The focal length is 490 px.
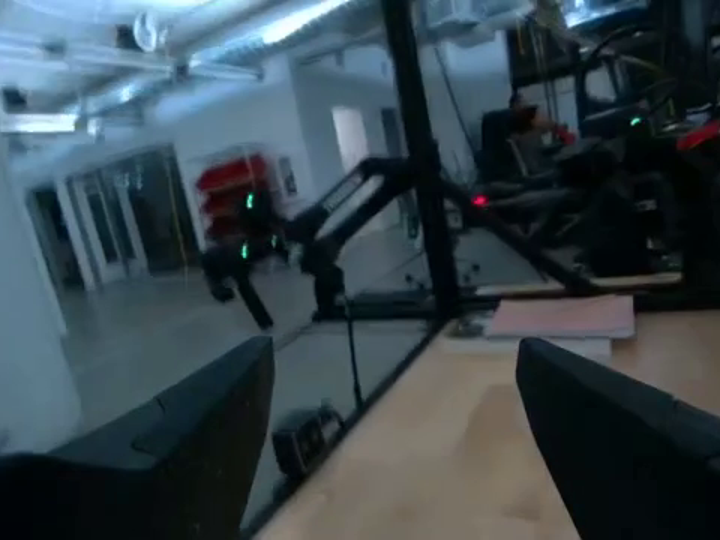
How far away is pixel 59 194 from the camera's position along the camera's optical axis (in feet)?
15.914

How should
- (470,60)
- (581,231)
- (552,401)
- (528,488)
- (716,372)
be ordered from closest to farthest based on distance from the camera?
(552,401), (528,488), (716,372), (581,231), (470,60)

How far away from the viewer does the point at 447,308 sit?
0.819 metres

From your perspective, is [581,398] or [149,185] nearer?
[581,398]

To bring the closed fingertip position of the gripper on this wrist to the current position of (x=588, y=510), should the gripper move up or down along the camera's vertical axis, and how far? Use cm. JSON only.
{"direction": "down", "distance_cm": 2.1}

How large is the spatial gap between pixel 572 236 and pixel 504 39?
4.352 m

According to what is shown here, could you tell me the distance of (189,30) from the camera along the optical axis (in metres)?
4.611

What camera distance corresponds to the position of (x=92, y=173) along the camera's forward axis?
16.105 feet

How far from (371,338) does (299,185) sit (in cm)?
456.3

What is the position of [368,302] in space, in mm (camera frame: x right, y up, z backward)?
(15, -62, -942)

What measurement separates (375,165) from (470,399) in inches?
20.48

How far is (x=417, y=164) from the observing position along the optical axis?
0.777 meters

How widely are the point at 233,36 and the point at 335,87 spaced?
1135 millimetres

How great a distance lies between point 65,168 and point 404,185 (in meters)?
5.072

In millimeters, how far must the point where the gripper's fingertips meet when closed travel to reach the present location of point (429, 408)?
462

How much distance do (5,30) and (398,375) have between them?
184.84 inches

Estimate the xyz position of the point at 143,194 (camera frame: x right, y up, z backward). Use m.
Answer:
(-2.260, 0.789, -5.012)

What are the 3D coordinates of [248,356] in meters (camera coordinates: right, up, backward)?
(-0.022, -0.017, -0.093)

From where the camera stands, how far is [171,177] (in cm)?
504.4

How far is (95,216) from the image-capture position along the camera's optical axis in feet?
16.236

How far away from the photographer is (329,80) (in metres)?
5.192

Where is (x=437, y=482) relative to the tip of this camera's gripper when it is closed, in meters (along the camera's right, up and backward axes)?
(0.058, -0.164, -0.311)

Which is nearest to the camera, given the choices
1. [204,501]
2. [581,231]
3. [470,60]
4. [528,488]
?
[204,501]

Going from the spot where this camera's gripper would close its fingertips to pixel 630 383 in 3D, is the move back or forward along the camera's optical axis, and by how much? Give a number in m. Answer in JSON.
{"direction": "back", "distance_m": 0.027}

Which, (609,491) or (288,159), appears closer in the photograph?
(609,491)

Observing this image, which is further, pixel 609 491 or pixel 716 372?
pixel 716 372

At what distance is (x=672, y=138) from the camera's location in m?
0.616
